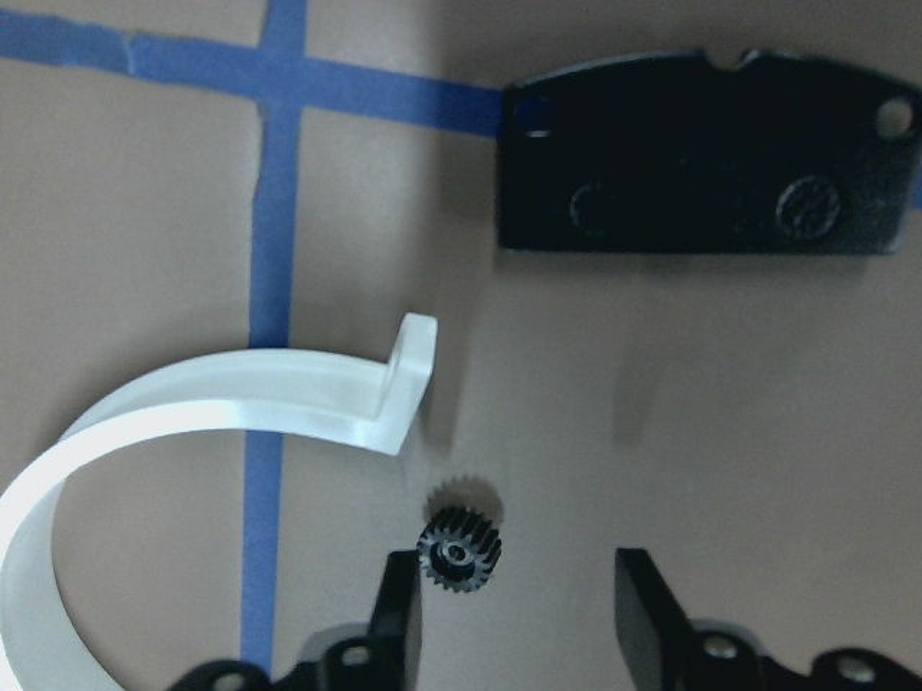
1. Checking: how far is the small black toothed gear from my camera right now?
18.6 cm
2. Which way must you shift to be aligned with the small black toothed gear: left or right?
left
